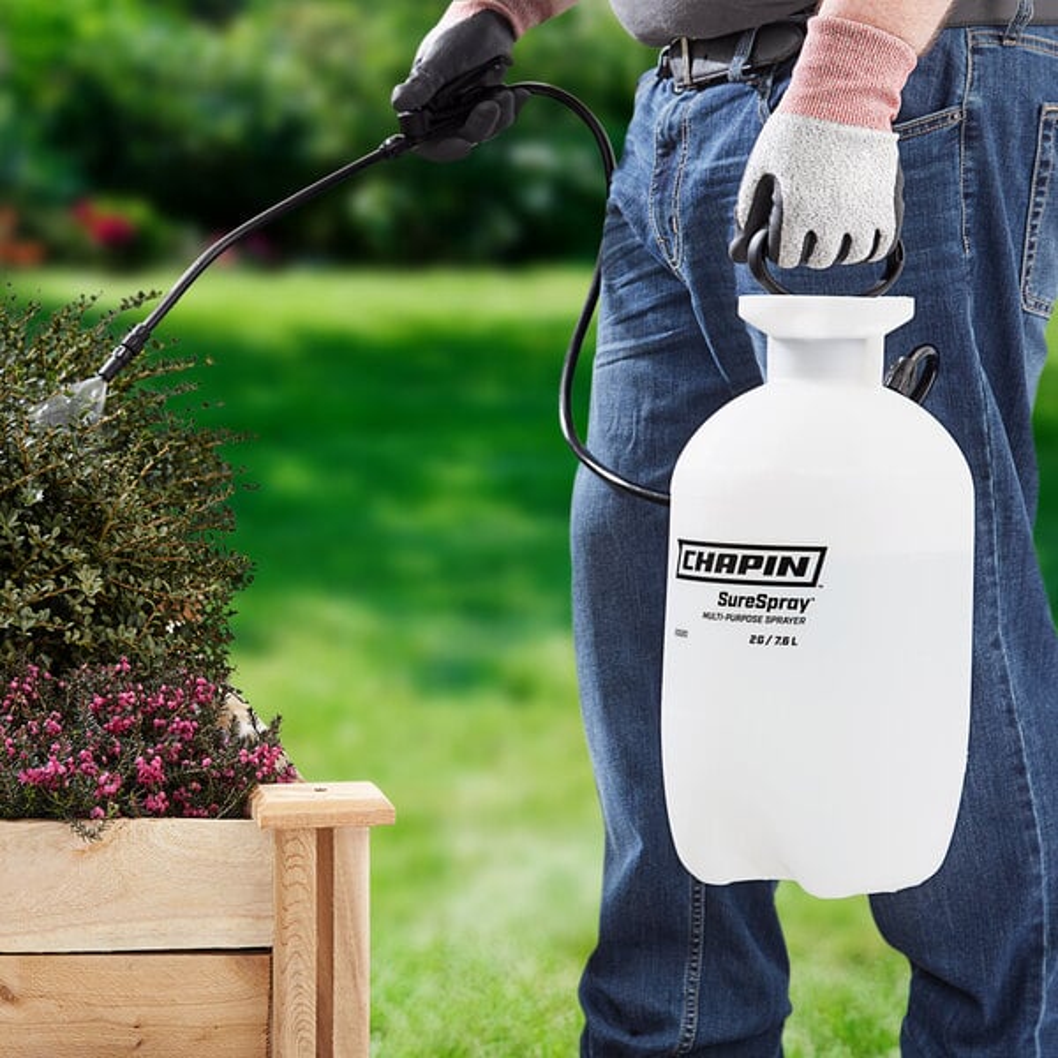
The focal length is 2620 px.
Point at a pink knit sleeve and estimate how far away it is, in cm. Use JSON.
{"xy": [849, 74], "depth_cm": 165.3}
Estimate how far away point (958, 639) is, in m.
1.665
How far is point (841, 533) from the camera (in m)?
1.602
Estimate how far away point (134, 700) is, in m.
1.838
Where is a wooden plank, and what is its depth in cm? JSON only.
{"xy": [295, 946], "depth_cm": 171.3}
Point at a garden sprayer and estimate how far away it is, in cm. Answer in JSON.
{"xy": [773, 579], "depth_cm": 161.2}
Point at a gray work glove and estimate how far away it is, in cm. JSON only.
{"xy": [829, 152], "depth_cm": 163.9}
